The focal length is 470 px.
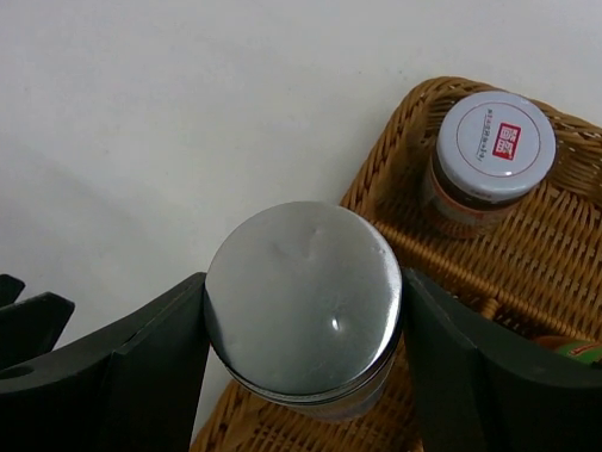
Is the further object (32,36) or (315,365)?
(32,36)

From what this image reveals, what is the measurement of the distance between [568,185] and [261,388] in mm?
289

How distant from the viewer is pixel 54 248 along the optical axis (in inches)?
14.35

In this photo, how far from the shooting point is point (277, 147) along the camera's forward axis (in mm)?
373

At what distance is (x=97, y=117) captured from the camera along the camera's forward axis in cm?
39.9

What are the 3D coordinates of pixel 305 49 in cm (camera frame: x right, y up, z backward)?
(0.4, 15.2, -40.1)

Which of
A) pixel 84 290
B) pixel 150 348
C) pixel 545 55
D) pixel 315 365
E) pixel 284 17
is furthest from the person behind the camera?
pixel 284 17

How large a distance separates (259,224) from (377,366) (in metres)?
0.051

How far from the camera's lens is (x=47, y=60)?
1.395ft

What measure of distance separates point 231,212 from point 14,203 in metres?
0.177

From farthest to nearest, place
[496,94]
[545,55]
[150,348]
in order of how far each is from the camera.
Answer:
[545,55]
[496,94]
[150,348]

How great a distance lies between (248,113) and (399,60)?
135mm

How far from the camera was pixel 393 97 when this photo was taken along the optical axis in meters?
0.377

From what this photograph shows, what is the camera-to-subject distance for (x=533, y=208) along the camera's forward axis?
0.327 meters

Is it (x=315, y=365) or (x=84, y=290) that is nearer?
(x=315, y=365)

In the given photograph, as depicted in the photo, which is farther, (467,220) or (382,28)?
(382,28)

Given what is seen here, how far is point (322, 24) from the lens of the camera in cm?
40.8

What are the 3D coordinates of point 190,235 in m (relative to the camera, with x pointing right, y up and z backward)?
(-0.083, -0.007, -0.356)

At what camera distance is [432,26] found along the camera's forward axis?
1.302ft

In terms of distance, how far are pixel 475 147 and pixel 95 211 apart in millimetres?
283

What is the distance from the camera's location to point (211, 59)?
40.7 cm

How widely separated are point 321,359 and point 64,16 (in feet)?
1.480

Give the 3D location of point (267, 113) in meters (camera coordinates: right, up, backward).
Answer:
(-0.027, 0.092, -0.384)
